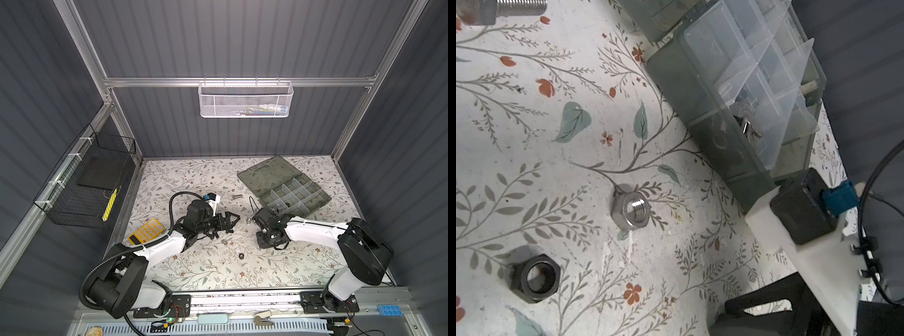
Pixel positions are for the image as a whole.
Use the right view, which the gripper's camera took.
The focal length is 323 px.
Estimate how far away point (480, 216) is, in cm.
16.3
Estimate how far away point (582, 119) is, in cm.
22.1
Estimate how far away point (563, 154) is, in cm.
20.4
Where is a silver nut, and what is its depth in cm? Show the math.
Position in the image: (631, 210)
Opposite edges: (611, 216), (649, 204)
Span in the image = sqrt((649 - 611)^2 + (216 - 204)^2) = 40 px
True span: about 2.7 cm
Distance = focal length * true span / span in the image = 323 * 2.7 / 40 = 21.8 cm
